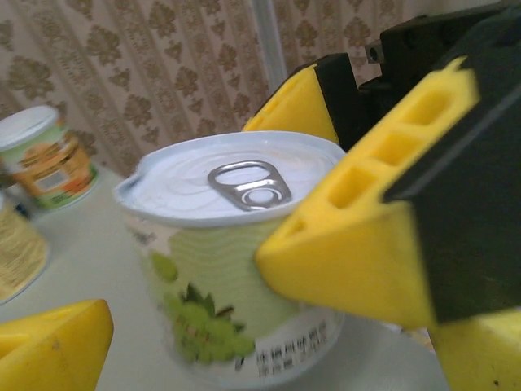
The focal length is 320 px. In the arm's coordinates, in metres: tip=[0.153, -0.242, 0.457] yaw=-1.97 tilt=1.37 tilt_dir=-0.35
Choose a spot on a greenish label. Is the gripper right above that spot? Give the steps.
Greenish label: at (237, 270)
Where the gripper would land: (269, 312)
Error right in the image ~ -0.003 m
Error up in the image ~ -0.001 m
Image right, in the arm's axes = (cos(yaw), sin(yaw)) = (cos(-1.97), sin(-1.97)) = (-0.389, -0.921)
Image up, in the arm's axes = (-sin(yaw), cos(yaw)) = (0.921, -0.389)
Move = error right * image right + error up * image up = -0.003 * (-0.389, -0.921) + (-0.001) * (0.921, -0.389) = (0.000, 0.003) m
Goal = tip + move = (0.153, -0.242) + (0.000, 0.003) = (0.153, -0.239) m
Length of the move = sqrt(0.000**2 + 0.003**2) = 0.003 m
Lined up (within 0.02 m)? 0.003 < 0.02, so yes
